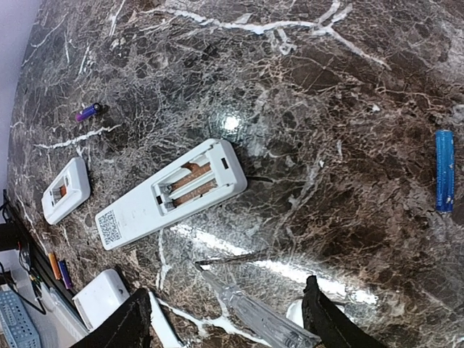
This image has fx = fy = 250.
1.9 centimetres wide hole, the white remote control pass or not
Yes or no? No
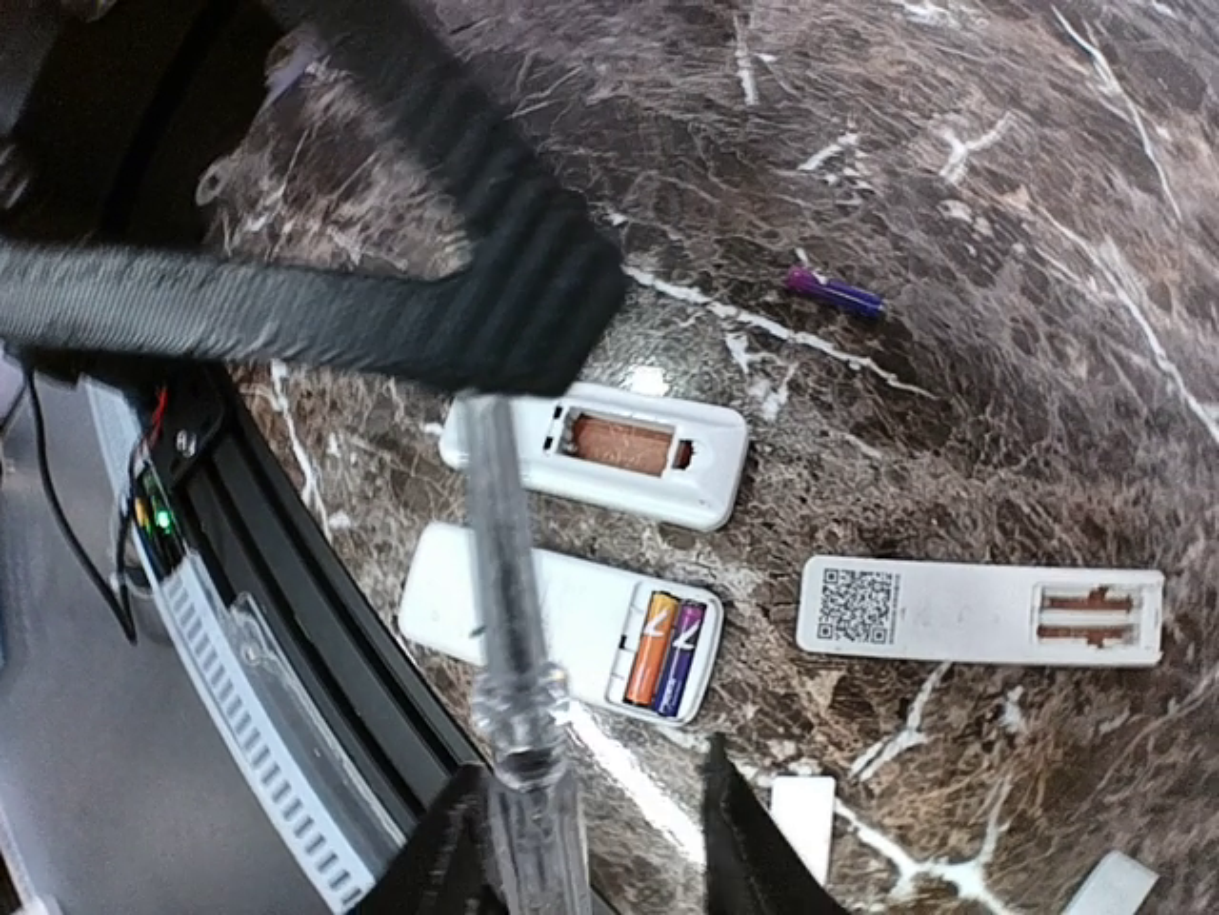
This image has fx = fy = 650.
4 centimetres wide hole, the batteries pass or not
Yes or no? Yes
